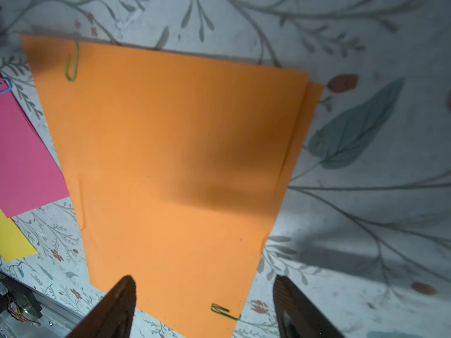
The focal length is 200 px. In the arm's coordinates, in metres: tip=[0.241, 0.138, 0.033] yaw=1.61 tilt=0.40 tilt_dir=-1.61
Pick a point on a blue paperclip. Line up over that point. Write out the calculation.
Blue paperclip: pixel (5, 79)
Spot straight below the gripper: (226, 246)
Gap right in the image ≈ -0.164 m
Gap up in the image ≈ 0.083 m
Image right, in the arm's axes = (cos(yaw), sin(yaw)) = (cos(1.61), sin(1.61)) = (-0.039, 0.999)
Image up, in the arm's axes = (-sin(yaw), cos(yaw)) = (-0.999, -0.039)
Move = gap right × image right + gap up × image up = -0.164 × (-0.039, 0.999) + 0.083 × (-0.999, -0.039) = (-0.077, -0.167) m
Target = tip + move = (0.241, 0.138) + (-0.077, -0.167) = (0.164, -0.029) m
Length of the move = √((-0.077)² + (-0.167)²) = 0.184 m
Lined up before the move (within 0.02 m)? 0.184 ≥ 0.02, so no
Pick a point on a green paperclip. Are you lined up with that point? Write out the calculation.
Green paperclip: pixel (219, 310)
Spot straight below the gripper: (226, 246)
Gap right in the image ≈ -0.004 m
Gap up in the image ≈ -0.061 m
Image right, in the arm's axes = (cos(yaw), sin(yaw)) = (cos(1.61), sin(1.61)) = (-0.039, 0.999)
Image up, in the arm's axes = (-sin(yaw), cos(yaw)) = (-0.999, -0.039)
Move = gap right × image right + gap up × image up = -0.004 × (-0.039, 0.999) + (-0.061) × (-0.999, -0.039) = (0.061, -0.002) m
Target = tip + move = (0.241, 0.138) + (0.061, -0.002) = (0.302, 0.136) m
Length of the move = √(0.061² + (-0.002)²) = 0.061 m
Lined up (within 0.02 m)? 0.061 ≥ 0.02, so no
